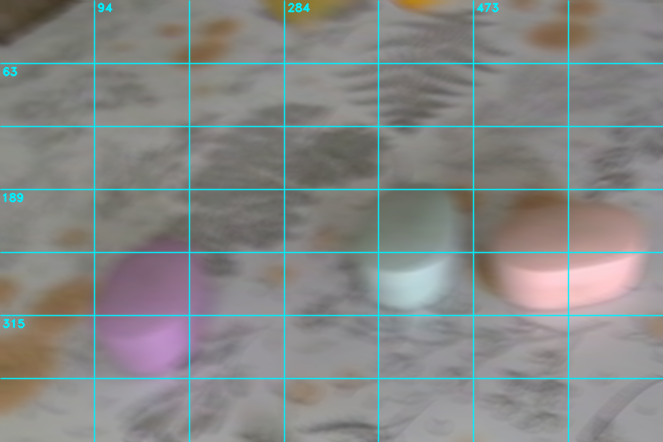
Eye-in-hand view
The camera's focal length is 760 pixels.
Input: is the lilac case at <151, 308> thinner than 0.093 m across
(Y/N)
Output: Y.
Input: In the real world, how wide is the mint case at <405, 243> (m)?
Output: 0.041
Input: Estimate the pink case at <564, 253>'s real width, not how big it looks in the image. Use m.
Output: 0.059
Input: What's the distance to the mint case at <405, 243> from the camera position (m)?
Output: 0.305
